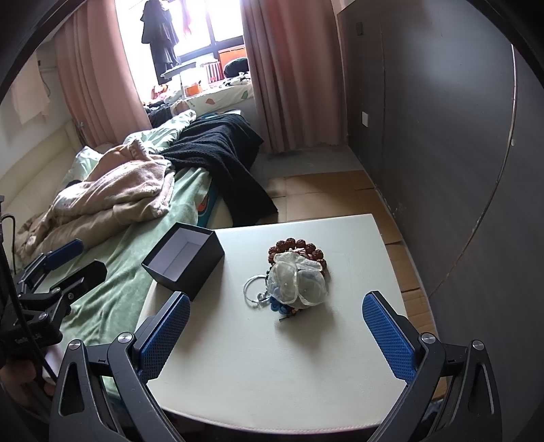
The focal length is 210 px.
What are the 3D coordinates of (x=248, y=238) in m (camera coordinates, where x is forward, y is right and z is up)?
(0.407, -0.053, -0.008)

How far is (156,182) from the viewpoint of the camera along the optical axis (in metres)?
0.563

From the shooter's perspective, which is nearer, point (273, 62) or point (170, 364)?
point (170, 364)

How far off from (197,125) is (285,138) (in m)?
0.727

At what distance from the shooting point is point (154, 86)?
68.70 inches

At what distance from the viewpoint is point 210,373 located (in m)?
0.230

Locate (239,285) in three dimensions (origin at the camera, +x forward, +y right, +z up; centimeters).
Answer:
(33.3, -5.8, -8.4)

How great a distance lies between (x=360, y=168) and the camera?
1335mm

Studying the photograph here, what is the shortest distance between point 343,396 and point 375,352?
0.231 feet

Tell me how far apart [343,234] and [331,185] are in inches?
37.96

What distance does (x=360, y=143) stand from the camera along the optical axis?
50.19 inches

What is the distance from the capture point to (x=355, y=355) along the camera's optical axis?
22.1cm

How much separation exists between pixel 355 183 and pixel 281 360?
1.202 m

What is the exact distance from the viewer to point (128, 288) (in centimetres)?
35.3

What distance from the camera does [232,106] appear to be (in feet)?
4.728

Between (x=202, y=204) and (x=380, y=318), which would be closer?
(x=380, y=318)

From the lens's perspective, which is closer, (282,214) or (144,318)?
(144,318)
